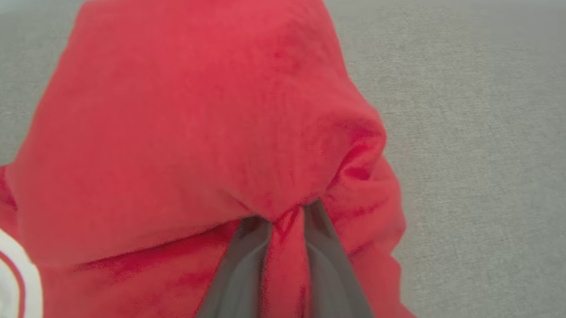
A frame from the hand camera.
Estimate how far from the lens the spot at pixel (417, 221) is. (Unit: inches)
8.0in
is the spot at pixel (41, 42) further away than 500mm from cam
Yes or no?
No
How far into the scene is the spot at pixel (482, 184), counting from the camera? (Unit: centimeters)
21.9cm
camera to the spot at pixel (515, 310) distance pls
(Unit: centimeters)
18.5cm
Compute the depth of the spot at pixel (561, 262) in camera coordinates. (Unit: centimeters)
20.1cm
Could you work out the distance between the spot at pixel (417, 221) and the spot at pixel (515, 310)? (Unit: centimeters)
9.1cm
